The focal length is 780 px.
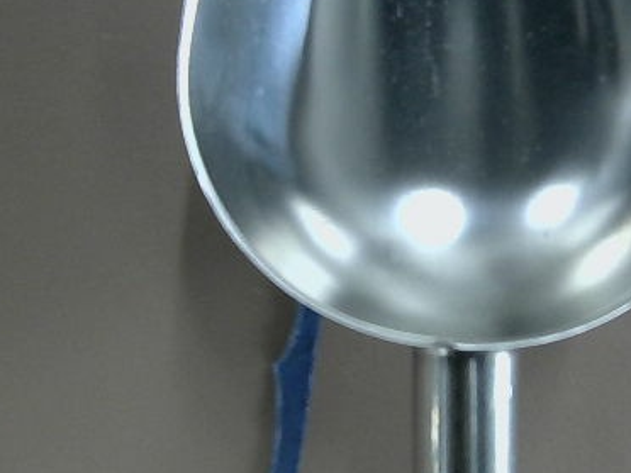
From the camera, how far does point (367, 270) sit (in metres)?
0.133

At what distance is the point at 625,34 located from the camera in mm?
138

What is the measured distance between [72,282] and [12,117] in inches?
1.66

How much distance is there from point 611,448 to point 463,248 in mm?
89

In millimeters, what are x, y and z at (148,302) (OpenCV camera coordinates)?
(-41, 16, 198)

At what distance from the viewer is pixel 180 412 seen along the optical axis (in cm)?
19.9

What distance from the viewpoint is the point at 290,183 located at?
139 mm

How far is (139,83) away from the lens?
0.196m

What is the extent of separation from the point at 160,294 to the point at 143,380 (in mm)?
22

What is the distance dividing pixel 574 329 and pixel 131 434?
0.121 m

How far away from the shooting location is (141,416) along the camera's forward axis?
200mm

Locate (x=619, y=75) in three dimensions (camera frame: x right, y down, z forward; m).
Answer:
(0.054, -0.029, 0.137)

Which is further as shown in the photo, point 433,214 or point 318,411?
point 318,411

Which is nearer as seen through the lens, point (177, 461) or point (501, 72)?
point (501, 72)

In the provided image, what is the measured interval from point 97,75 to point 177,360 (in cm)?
7.2

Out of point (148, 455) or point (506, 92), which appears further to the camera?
point (148, 455)

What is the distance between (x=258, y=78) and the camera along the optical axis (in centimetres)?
14.0

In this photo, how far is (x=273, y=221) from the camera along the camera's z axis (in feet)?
0.444

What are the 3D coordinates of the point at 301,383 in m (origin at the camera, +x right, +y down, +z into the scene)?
(-0.004, 0.037, 0.195)

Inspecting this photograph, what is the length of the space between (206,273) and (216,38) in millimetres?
74

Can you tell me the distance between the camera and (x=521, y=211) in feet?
0.447
